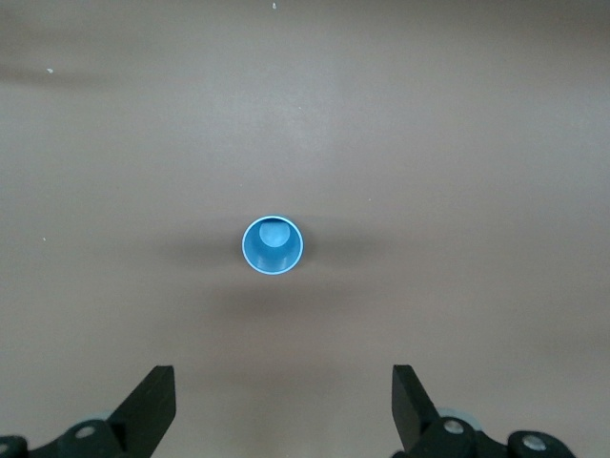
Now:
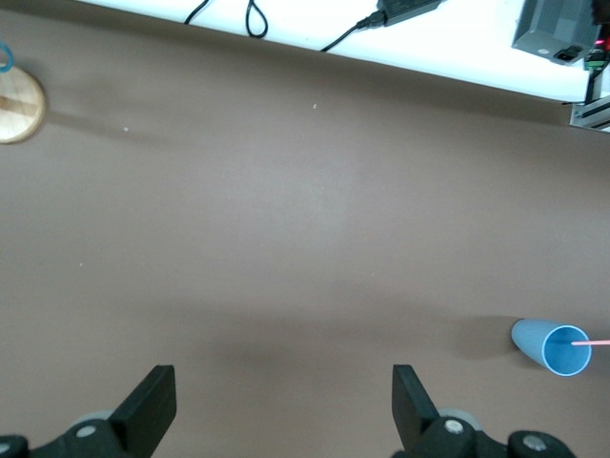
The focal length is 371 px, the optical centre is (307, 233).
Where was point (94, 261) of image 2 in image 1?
[58, 233]
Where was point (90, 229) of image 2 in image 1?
[43, 198]
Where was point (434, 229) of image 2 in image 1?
[433, 137]
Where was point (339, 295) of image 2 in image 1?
[336, 227]
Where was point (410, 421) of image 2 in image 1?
on the gripper
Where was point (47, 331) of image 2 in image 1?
[28, 314]
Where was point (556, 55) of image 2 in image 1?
out of view
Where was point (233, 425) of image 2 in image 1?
[245, 374]
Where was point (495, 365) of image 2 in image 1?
[509, 275]
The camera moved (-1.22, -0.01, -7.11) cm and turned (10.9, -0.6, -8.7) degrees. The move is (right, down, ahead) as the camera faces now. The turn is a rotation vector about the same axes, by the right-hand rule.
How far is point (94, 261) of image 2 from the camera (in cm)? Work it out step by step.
Same point in image 1: (58, 233)
Lens distortion: small
With the camera's turn undone = (58, 233) rotated by (-10.9, 0.6, 8.7) degrees = (59, 266)
Parallax in x = 59 - 94 = -35 px
Pixels from centre = 59 - 307 = -248 px
Depth = (focal length * move right - pixels from centre * move ahead) / parallax = (371 * (-1.22) - (-248) * (-7.11)) / (-35) = (-452.62 - 1763.28) / (-35) = -2215.9 / (-35) = 63.3 cm
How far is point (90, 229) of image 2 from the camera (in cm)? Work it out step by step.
Same point in image 1: (43, 198)
Lens distortion: small
With the camera's turn undone = (43, 198) rotated by (-10.9, 0.6, 8.7) degrees = (54, 230)
Parallax in x = 54 - 90 = -36 px
Pixels from centre = 54 - 307 = -253 px
Depth = (focal length * move right - pixels from centre * move ahead) / parallax = (371 * (-1.22) - (-253) * (-7.11)) / (-36) = (-452.62 - 1798.83) / (-36) = -2251.45 / (-36) = 62.5 cm
